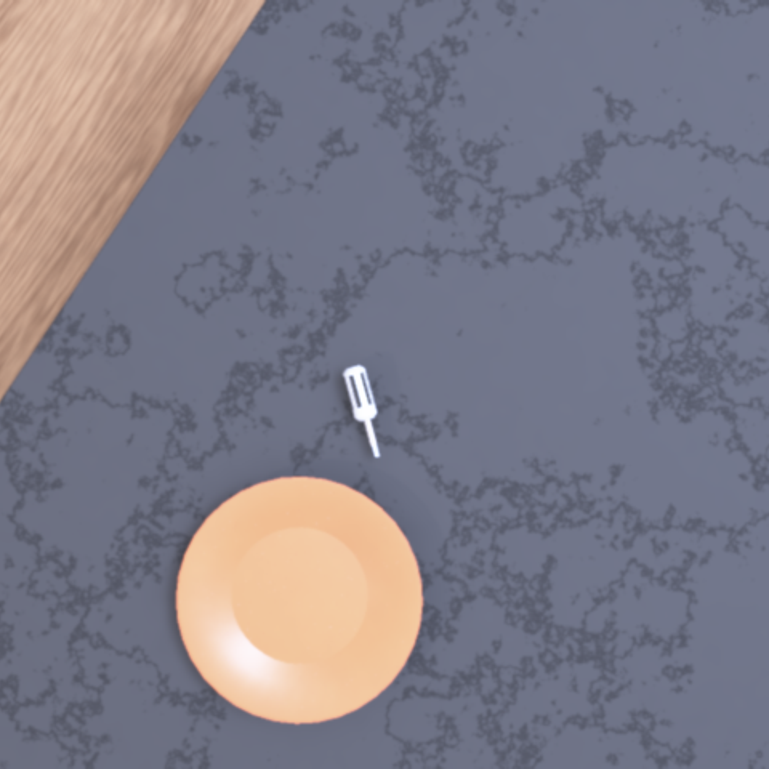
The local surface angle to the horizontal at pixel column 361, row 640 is 21°.
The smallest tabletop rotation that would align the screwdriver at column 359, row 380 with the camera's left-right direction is 75°.
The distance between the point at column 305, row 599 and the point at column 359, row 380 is 17.9 cm.
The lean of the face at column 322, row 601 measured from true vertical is 90°.
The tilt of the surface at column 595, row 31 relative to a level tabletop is 0°.
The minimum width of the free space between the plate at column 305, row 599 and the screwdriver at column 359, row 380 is 3.1 cm.
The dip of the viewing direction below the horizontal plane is 84°.
